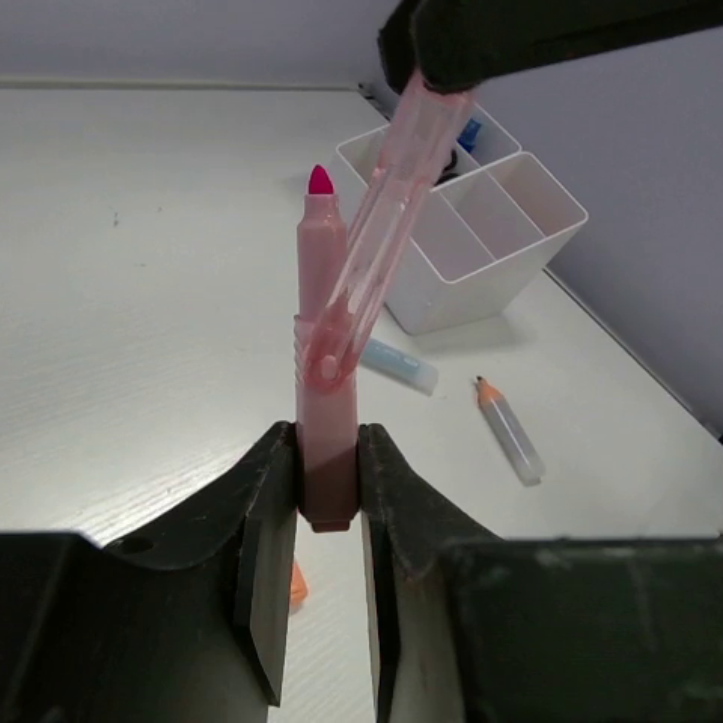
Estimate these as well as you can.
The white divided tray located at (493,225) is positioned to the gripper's right.
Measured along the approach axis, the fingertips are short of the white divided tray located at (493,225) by 36.9cm.
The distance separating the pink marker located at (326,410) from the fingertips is 3.0cm.
